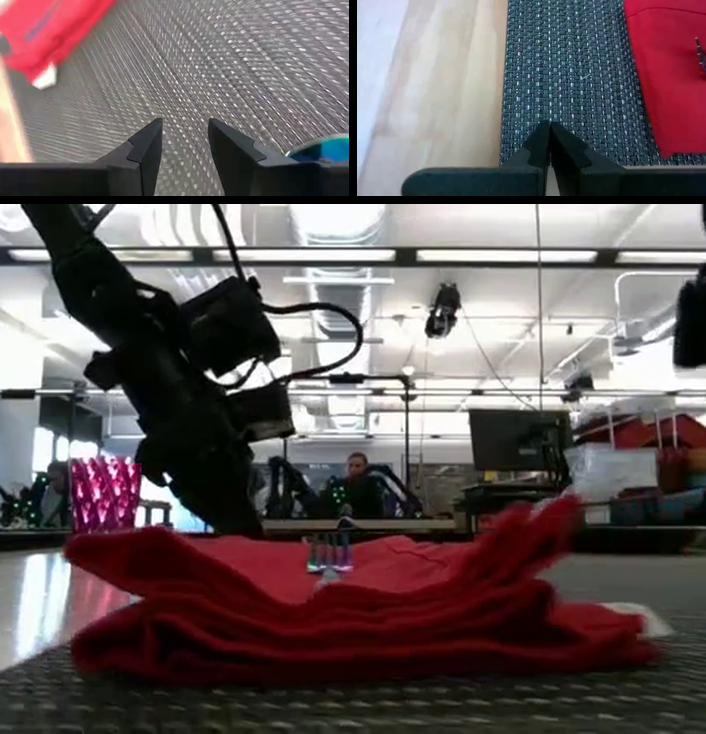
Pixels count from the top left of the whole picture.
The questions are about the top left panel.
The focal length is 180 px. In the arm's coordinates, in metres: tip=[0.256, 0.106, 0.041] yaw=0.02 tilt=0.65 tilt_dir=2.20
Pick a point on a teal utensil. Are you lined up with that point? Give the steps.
Teal utensil: at (321, 155)
Spot straight below the gripper: (208, 127)
Error right in the image ≈ 0.079 m
Error up in the image ≈ -0.019 m
Image right, in the arm's axes = (cos(yaw), sin(yaw)) = (cos(0.02), sin(0.02)) = (1.000, 0.020)
Image up, in the arm's axes = (-sin(yaw), cos(yaw)) = (-0.020, 1.000)
Move = error right * image right + error up * image up = 0.079 * (1.000, 0.020) + (-0.019) * (-0.020, 1.000) = (0.079, -0.017) m
Goal = tip + move = (0.256, 0.106) + (0.079, -0.017) = (0.335, 0.089) m
Length of the move = sqrt(0.079^2 + (-0.017)^2) = 0.081 m
Lined up (within 0.02 m)? 0.081 >= 0.02, so no
